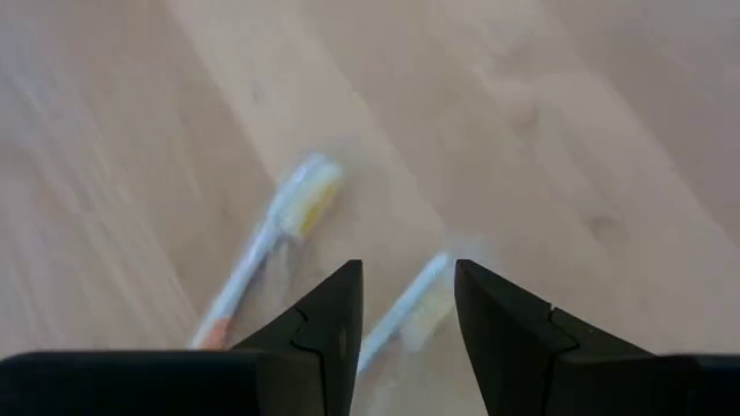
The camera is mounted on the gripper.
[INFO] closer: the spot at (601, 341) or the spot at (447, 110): The spot at (601, 341).
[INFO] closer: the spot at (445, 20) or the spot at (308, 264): The spot at (308, 264).
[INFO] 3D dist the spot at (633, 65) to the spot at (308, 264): 0.159 metres.
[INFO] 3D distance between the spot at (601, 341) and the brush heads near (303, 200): 0.104 metres.
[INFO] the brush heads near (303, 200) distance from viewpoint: 0.140 metres.
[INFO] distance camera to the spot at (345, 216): 0.142 metres.
